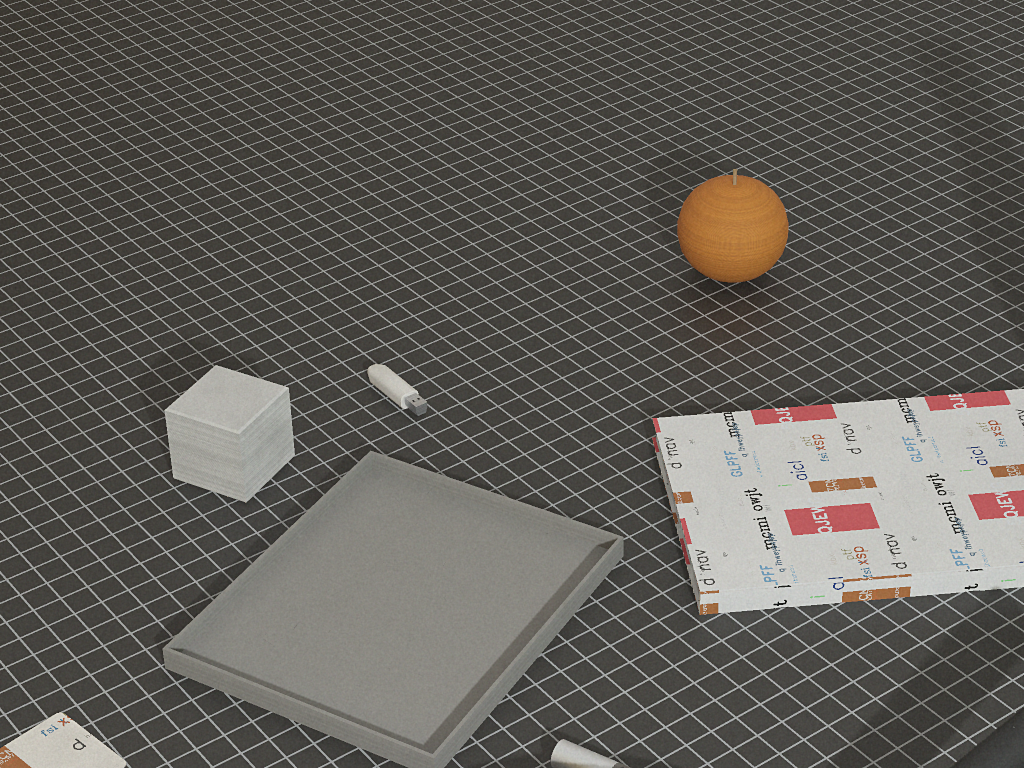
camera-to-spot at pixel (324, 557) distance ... 1.2 meters.
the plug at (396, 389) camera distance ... 1.3 meters.
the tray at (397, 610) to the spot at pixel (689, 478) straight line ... 0.2 meters.
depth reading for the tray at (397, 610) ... 1.2 meters.
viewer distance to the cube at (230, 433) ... 1.2 meters.
